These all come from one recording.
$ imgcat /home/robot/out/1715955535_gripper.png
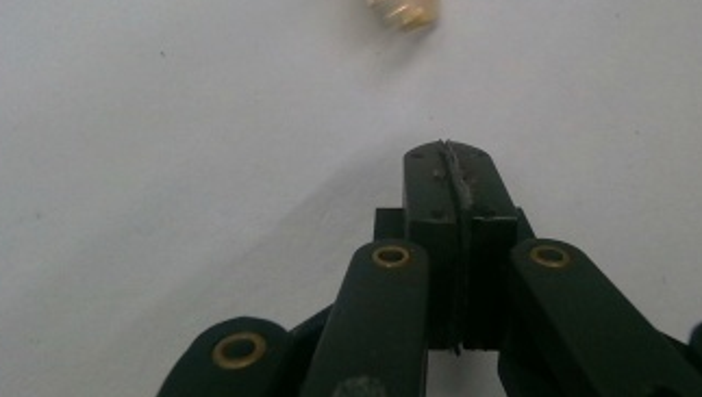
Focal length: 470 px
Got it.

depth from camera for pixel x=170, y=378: ~55 mm
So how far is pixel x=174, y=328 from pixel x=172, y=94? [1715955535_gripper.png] ~56 mm
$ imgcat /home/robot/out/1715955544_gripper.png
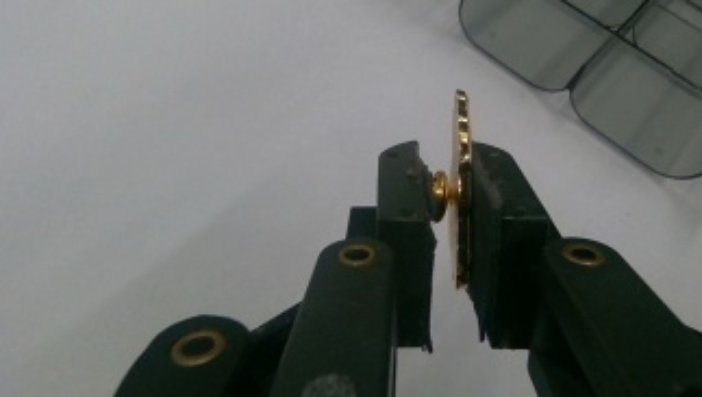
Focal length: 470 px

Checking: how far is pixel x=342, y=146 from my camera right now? ~182 mm
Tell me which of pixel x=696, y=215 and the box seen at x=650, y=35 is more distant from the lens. The box seen at x=650, y=35
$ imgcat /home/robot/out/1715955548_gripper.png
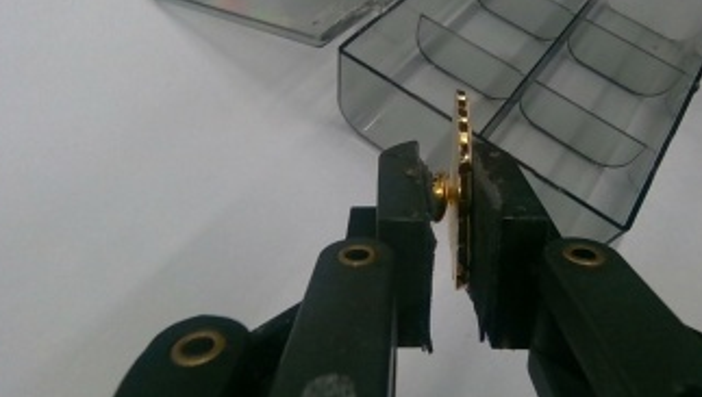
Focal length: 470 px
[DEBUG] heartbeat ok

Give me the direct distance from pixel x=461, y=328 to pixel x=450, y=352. ~10 mm
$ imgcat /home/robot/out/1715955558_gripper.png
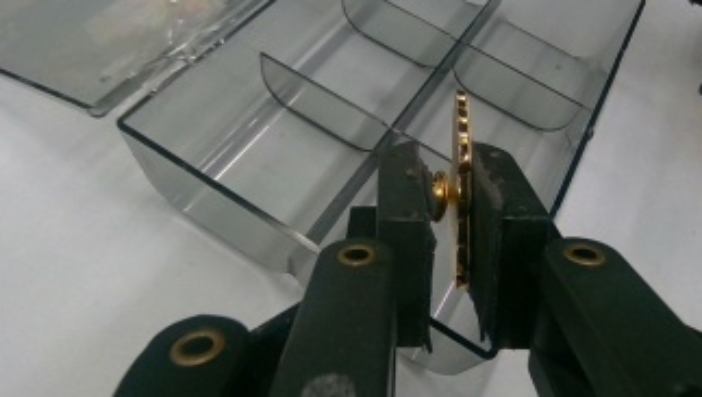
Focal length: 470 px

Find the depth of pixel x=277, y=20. ~180 mm
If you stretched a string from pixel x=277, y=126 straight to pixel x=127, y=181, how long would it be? ~59 mm
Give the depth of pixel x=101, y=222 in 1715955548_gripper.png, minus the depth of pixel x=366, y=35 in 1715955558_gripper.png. -37 mm
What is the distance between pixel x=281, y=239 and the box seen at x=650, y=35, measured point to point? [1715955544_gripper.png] ~204 mm
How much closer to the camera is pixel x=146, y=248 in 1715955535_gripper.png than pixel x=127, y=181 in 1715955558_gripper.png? 74 mm
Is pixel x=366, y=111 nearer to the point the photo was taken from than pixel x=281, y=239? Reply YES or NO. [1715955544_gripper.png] NO
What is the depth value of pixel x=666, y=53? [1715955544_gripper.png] ~213 mm
